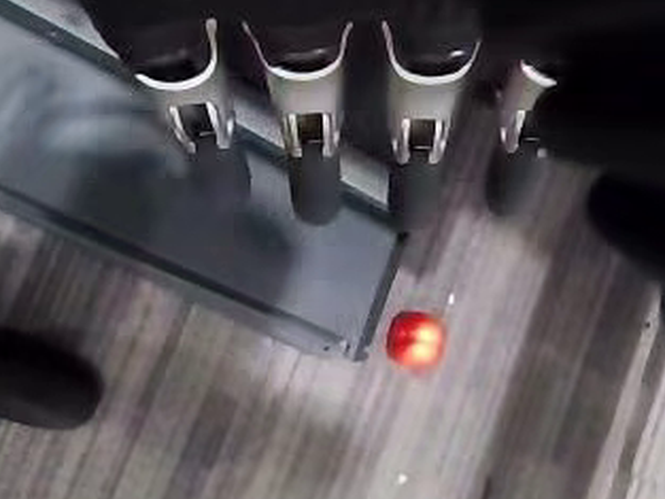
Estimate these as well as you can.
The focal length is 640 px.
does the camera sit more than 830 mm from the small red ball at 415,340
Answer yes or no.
No.
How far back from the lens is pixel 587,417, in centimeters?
Roughly 77.3 cm.
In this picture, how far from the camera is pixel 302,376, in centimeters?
Roughly 64.8 cm.
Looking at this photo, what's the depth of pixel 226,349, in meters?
Roughly 0.625 m.
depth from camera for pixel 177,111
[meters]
Roughly 0.136 m.
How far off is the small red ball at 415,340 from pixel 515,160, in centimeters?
Roughly 50.6 cm.
